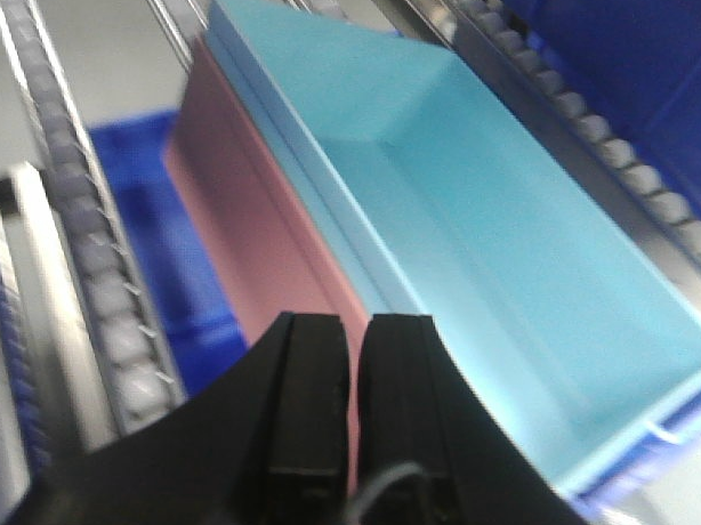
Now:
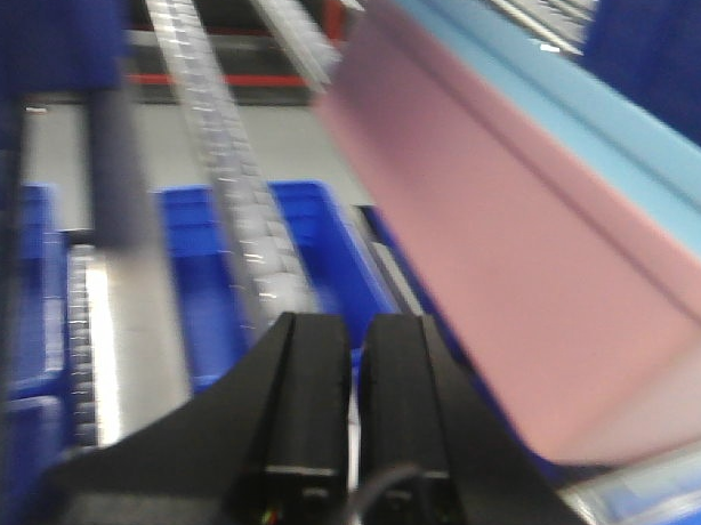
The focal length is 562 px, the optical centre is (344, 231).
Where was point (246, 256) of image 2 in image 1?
[101, 345]
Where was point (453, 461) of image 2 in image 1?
on the gripper
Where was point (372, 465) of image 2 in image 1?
on the gripper
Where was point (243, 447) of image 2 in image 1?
on the gripper
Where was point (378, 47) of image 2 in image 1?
[202, 117]
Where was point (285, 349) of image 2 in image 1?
on the gripper
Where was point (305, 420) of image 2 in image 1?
on the gripper
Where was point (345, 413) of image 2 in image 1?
on the gripper
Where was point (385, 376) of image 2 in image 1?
on the gripper
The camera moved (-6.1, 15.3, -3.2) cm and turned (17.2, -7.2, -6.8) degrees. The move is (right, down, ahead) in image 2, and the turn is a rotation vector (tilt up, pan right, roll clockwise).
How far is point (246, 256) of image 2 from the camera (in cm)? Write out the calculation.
Match in image 1: (101, 345)
Lens distortion: small
With the camera's turn undone = (101, 345) rotated by (-17.2, 7.2, 6.8) degrees = (138, 498)
Disparity in y = 498 - 256 = 242 px
Pixels from centre = 498 - 231 = 267 px
Depth = (focal length × move down - pixels from centre × move ahead) / disparity = (562 × 15.3 - 267 × (-3.2)) / 242 = (8598.6 - (-854.4)) / 242 = 9453 / 242 = 39.1 cm
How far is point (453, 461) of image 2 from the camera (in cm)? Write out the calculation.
Match in image 1: it moves with the camera, so can't triangulate
Depth by eye ≈ 7.0 cm
